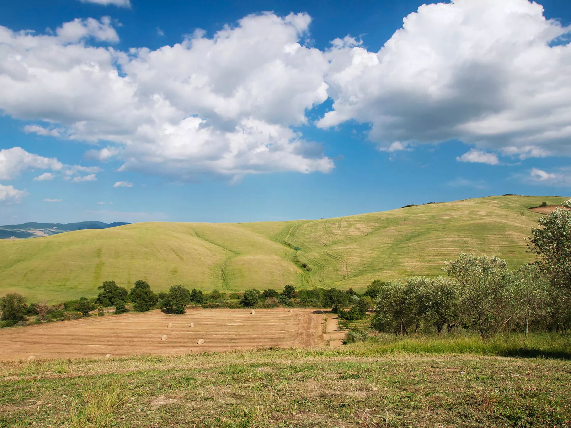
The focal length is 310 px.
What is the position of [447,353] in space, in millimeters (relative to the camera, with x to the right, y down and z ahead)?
(8465, 7306, 16203)

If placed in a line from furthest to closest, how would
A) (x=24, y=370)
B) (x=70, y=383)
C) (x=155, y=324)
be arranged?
(x=155, y=324) → (x=24, y=370) → (x=70, y=383)

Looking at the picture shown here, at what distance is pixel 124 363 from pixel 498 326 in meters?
31.1

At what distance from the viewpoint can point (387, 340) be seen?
25.5 m

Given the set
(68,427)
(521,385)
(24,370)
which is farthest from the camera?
(24,370)

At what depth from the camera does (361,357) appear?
53.8 ft

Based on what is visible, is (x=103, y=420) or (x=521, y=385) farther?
(x=521, y=385)

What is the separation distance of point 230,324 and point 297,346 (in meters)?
19.9

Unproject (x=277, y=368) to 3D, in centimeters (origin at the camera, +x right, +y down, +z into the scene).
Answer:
(-33, 634, 1271)

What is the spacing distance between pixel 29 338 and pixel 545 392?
62782 mm

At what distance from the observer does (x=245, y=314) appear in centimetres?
6944

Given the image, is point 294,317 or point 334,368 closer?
point 334,368

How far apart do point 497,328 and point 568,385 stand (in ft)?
78.4

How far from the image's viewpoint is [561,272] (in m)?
20.7

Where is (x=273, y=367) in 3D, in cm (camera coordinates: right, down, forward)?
(-51, 651, 1320)

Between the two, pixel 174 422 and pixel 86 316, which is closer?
pixel 174 422

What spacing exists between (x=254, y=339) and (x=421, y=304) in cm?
2537

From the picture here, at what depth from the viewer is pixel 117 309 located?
68875 millimetres

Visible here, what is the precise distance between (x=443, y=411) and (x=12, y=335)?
6560 centimetres

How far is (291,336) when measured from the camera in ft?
166

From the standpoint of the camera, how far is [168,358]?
2014cm

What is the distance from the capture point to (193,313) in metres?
71.1

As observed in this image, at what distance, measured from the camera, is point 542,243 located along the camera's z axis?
21.6 meters
